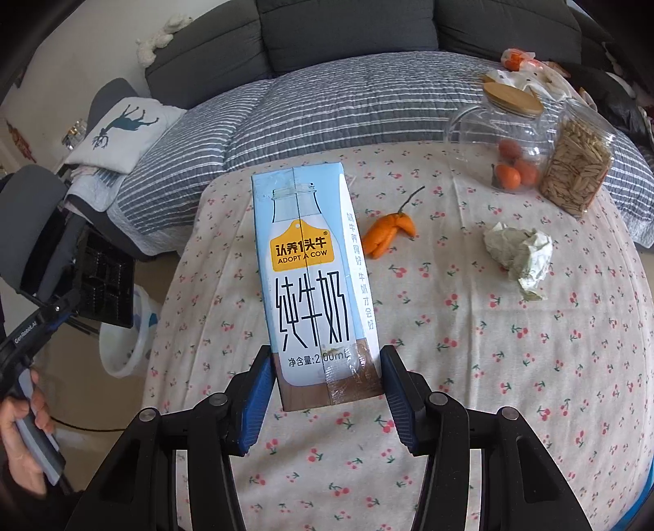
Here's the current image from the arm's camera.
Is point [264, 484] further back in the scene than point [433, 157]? No
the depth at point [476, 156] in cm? 26 cm
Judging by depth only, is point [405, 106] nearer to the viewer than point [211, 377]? No
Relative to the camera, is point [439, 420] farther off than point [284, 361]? No
